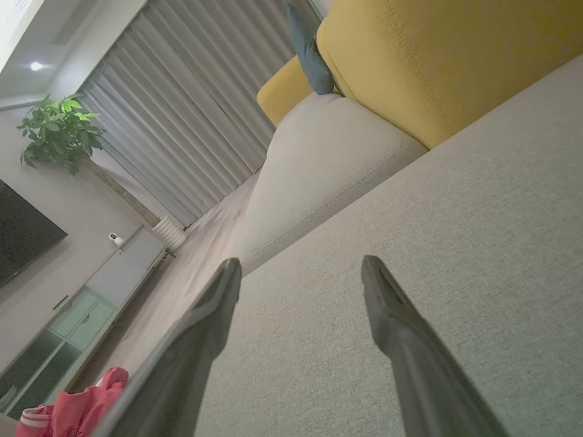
Q: Quick one: depth of pixel 71,122? Reply in plain English.
A: Pixel 71,122 appears at a camera distance of 3.15 meters.
Q: Quick sanity check: the plant seen at 61,128 more than 7 meters out from the camera? Answer yes or no.
A: no
Q: Which is nearest the camera out of pixel 0,224 and pixel 56,327? Reply in plain English.
A: Weighing pixel 0,224 against pixel 56,327 for camera distance, the nearer is pixel 56,327.
Q: how far away is pixel 157,37 from the camera in this shot
Reply in plain English.
A: The range from the camera to pixel 157,37 is 3.46 meters.
Q: From this vantage point, how far off is pixel 268,351? Reply in plain English.
A: The distance from the camera to pixel 268,351 comes out to 0.31 meters.
